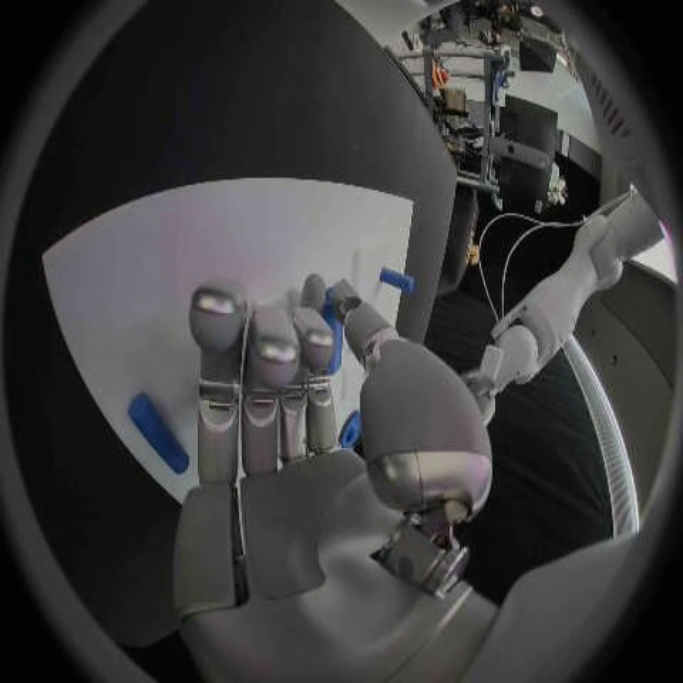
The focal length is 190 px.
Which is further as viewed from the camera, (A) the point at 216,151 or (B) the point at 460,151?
(B) the point at 460,151

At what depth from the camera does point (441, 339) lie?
5.652 feet

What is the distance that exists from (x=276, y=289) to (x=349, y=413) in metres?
0.236

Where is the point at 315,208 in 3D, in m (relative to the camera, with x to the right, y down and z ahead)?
(-0.016, -0.083, 0.136)

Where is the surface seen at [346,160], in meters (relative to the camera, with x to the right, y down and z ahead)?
(0.010, -0.132, 0.145)

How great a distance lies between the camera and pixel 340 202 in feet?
0.502

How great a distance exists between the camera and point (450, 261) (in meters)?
1.172

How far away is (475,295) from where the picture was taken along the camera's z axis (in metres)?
2.412

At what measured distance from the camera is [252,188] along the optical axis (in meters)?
0.097

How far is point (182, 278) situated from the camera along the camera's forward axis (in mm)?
83

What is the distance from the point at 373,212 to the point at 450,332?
2.009 meters

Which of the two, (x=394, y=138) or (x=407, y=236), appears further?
(x=407, y=236)

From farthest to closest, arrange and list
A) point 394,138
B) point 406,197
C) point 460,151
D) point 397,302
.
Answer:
point 460,151 > point 397,302 > point 406,197 > point 394,138

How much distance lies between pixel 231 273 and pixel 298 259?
5.3cm

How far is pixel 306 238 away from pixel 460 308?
2.700 metres

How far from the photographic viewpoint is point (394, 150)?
191 mm

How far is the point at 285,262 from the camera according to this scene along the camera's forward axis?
0.133m
